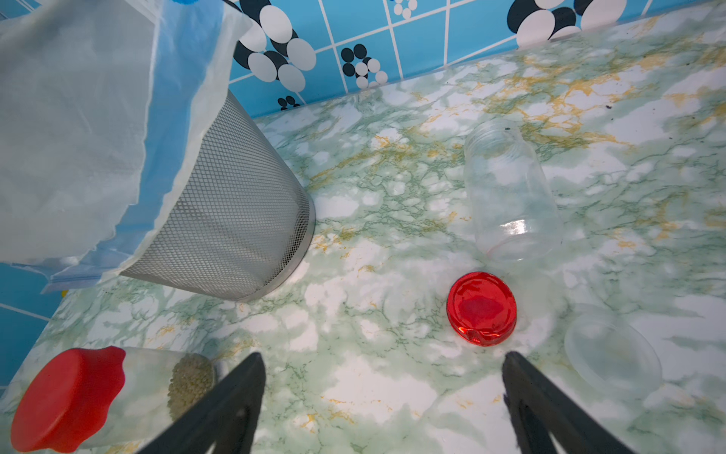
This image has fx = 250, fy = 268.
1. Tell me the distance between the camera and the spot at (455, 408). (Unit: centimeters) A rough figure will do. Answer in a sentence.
As far as I can tell, the spot at (455, 408) is 22 centimetres from the camera.
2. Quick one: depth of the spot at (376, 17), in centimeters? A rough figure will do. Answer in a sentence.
The distance from the camera to the spot at (376, 17) is 43 centimetres.
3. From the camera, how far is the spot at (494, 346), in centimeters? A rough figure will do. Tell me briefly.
The spot at (494, 346) is at a depth of 24 centimetres.
